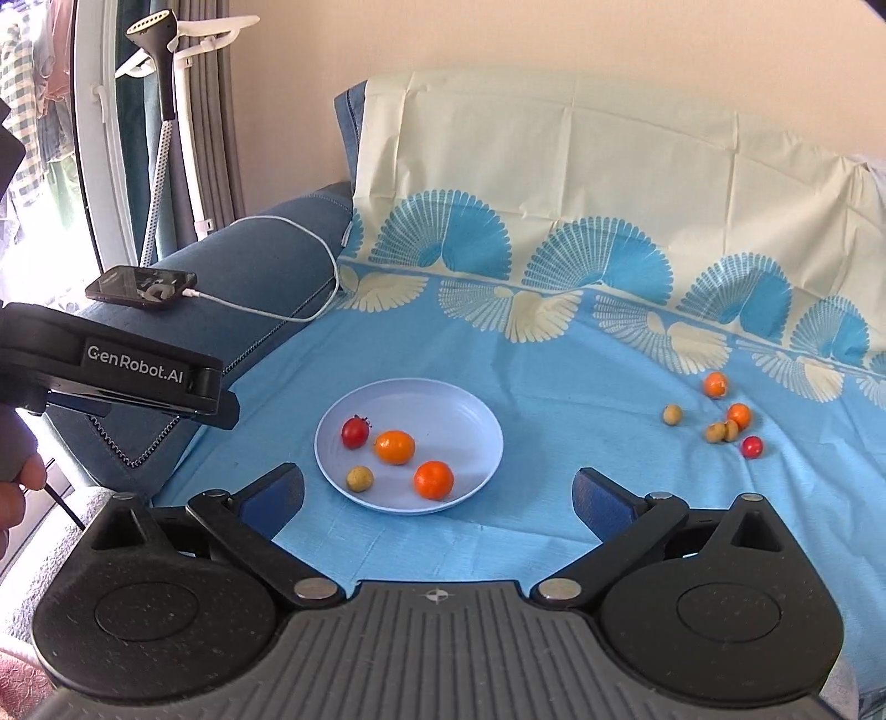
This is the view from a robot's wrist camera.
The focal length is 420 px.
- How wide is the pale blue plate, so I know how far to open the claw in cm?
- 19.2cm
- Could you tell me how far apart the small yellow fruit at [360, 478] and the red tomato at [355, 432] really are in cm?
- 6.0cm
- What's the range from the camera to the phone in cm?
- 38.8cm
